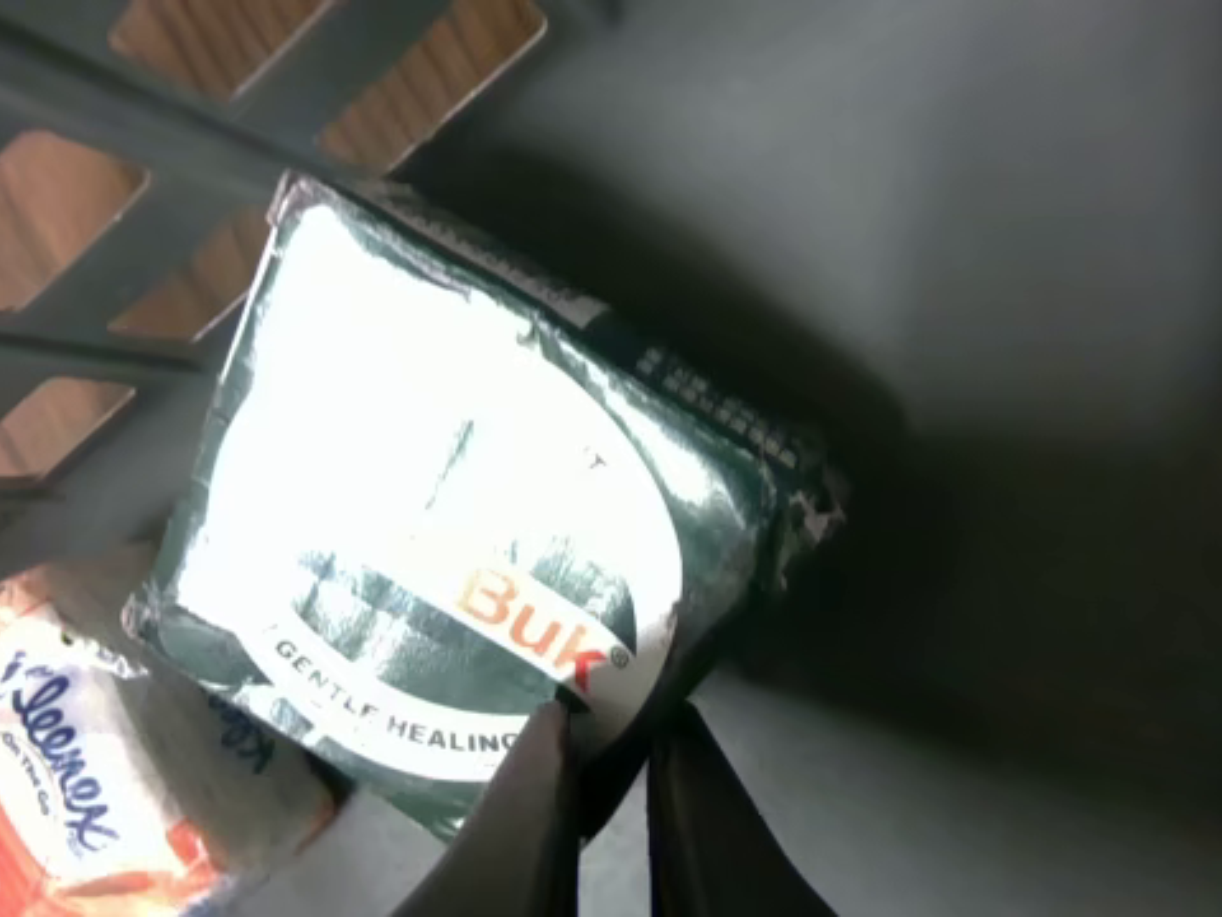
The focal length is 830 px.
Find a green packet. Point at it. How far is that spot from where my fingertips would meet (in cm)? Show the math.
Where the fingertips would meet: at (594, 752), depth ≈ 9.5 cm
Green packet: at (490, 518), depth ≈ 8.5 cm
Forward = object depth - fingertip depth = 8.5 - 9.5 = -1.0 cm
Right of the fingertips ≈ -1.1 cm
Down from the fingertips ≈ -2.8 cm
Straight-line distance = √(forward² + right² + down²) = √((-1.0)² + (-1.1)² + (-2.8)²) = 3.2 cm
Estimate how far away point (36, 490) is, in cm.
12.1
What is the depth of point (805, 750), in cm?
10.2
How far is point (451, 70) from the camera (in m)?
0.085
